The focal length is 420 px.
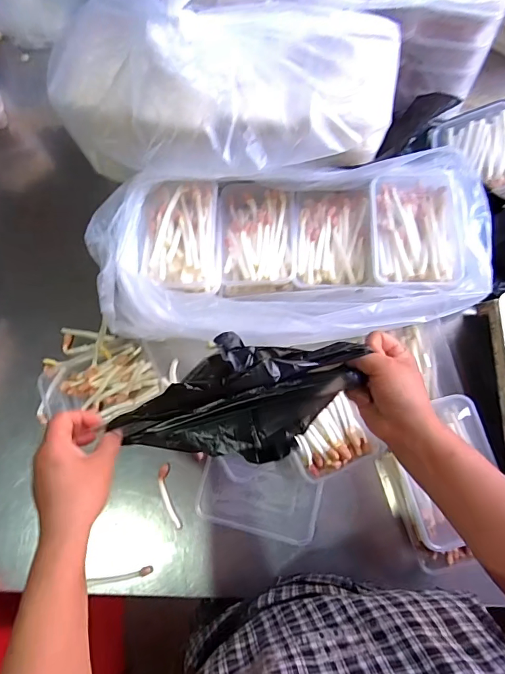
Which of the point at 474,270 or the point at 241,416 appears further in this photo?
the point at 474,270

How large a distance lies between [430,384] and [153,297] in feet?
1.298

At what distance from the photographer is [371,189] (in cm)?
57.6

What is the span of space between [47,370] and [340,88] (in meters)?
0.563

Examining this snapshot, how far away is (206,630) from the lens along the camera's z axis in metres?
0.513

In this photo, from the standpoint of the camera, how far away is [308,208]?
62.1 cm

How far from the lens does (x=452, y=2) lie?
1.728 ft

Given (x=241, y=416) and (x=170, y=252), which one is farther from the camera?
(x=170, y=252)

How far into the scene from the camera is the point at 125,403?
24.68 inches

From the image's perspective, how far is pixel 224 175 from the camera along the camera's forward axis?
53.1 cm

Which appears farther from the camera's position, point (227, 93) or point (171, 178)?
point (171, 178)

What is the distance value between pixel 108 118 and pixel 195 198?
142 mm

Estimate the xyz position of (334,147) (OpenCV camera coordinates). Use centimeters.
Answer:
(10.0, -23.0, 50.9)

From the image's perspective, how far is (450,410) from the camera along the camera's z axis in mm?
525

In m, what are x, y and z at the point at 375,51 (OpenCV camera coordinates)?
(0.149, -0.344, 0.508)

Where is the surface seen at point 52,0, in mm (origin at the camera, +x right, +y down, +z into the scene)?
(-364, -611, 781)

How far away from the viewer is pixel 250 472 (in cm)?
58.9

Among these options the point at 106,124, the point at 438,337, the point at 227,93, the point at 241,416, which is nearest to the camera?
the point at 241,416

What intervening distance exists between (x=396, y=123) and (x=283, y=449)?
51.1 centimetres

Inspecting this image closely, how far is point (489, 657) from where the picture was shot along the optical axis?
0.853 ft

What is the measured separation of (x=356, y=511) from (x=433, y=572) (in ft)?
0.374

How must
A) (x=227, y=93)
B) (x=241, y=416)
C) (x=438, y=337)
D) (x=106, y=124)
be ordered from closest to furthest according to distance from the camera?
(x=241, y=416) → (x=227, y=93) → (x=106, y=124) → (x=438, y=337)

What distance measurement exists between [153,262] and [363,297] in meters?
0.284
